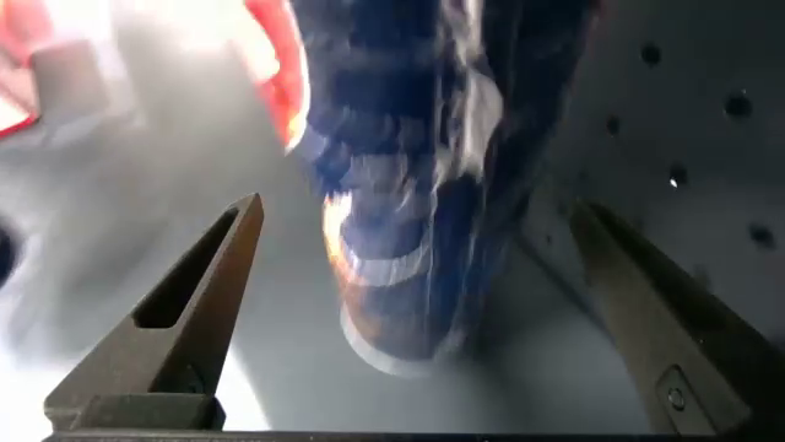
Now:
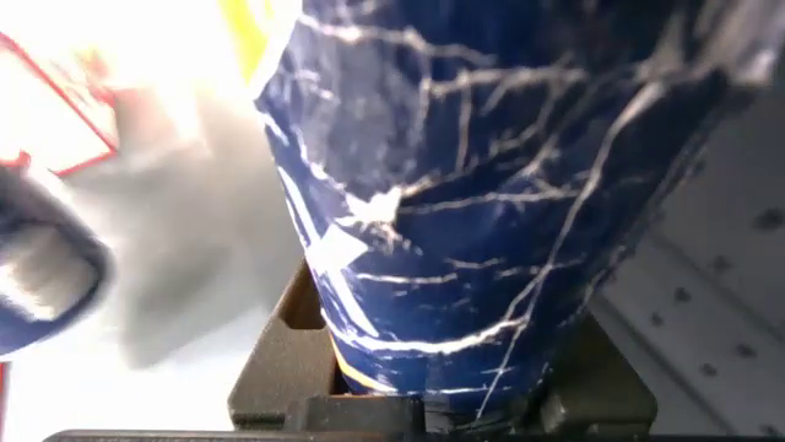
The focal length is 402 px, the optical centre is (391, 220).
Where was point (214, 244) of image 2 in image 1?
[150, 221]
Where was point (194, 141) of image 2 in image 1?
[127, 107]
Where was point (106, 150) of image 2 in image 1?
[20, 120]
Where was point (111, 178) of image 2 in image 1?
[30, 151]
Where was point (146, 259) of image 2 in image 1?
[73, 240]
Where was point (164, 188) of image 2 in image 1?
[94, 161]
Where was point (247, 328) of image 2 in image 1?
hidden
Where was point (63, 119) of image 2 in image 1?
out of view
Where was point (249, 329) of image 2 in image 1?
hidden
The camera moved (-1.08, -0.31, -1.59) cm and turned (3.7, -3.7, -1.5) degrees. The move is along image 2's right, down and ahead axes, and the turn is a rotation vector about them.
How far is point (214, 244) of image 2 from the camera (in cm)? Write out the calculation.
In image 1: (150, 221)
Lens distortion: small
With the camera's turn undone = (150, 221) rotated by (-3.7, 3.7, 1.5) degrees = (183, 241)
Shift in x = 183 - 214 = -31 px
Pixels from centre = 183 - 391 = -208 px
Depth = (focal length * move right - pixels from centre * move ahead) / shift = (402 * (-1.08) - (-208) * (-1.59)) / (-31) = (-434.16 - 330.72) / (-31) = -764.88 / (-31) = 24.7 cm
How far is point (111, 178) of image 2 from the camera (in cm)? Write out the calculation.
In image 1: (30, 151)
Lens distortion: small
With the camera's turn undone = (30, 151) rotated by (-3.7, 3.7, 1.5) degrees = (79, 172)
Shift in x = 79 - 111 = -32 px
Pixels from centre = 79 - 391 = -312 px
Depth = (focal length * move right - pixels from centre * move ahead) / shift = (402 * (-1.08) - (-312) * (-1.59)) / (-32) = (-434.16 - 496.08) / (-32) = -930.24 / (-32) = 29.1 cm
